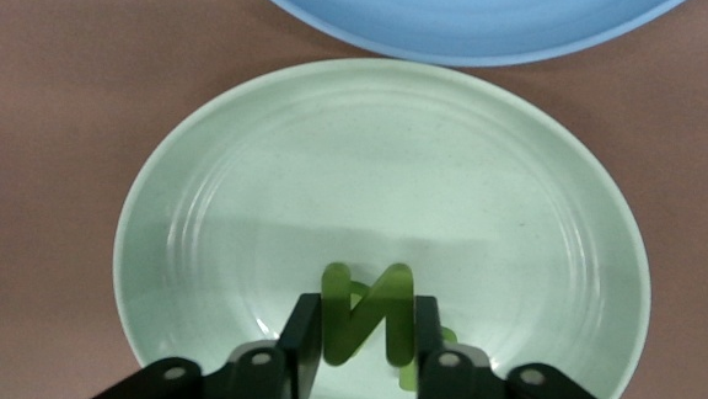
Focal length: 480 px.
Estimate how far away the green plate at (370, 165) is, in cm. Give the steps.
Real span ≈ 17.7 cm
Edge pixels: (126, 201), (642, 244)
Apparent span = √((642 - 126)² + (244 - 201)²) = 518 px
Distance from the camera = focal length · real span / apparent span = 480 · 17.7 / 518 = 16.4 cm
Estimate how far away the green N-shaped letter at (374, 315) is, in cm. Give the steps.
Real span ≈ 2.8 cm
Edge pixels: (323, 315), (413, 315)
Apparent span = 413 - 323 = 90 px
Distance from the camera = focal length · real span / apparent span = 480 · 2.8 / 90 = 14.9 cm
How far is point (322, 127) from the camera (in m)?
0.171
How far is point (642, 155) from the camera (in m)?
0.174
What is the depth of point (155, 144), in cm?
18.6
